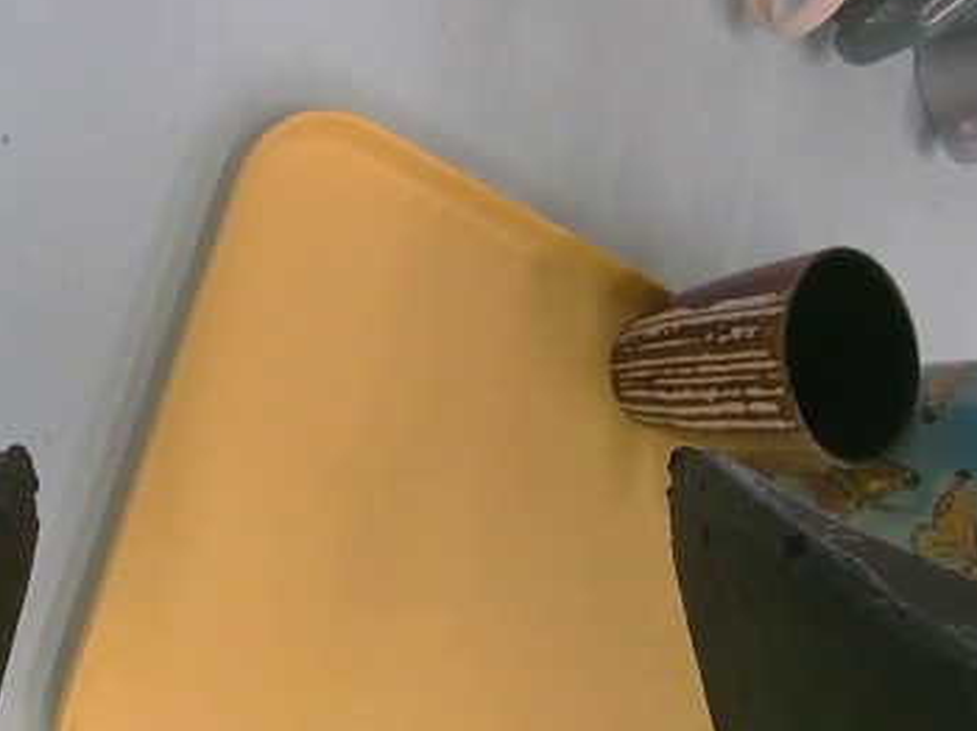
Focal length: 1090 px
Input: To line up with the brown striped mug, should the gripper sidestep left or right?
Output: Right.
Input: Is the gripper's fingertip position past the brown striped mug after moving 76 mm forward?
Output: No.
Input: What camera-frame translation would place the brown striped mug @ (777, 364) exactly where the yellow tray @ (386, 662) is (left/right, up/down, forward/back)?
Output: 115 mm left, 92 mm down, 15 mm forward.
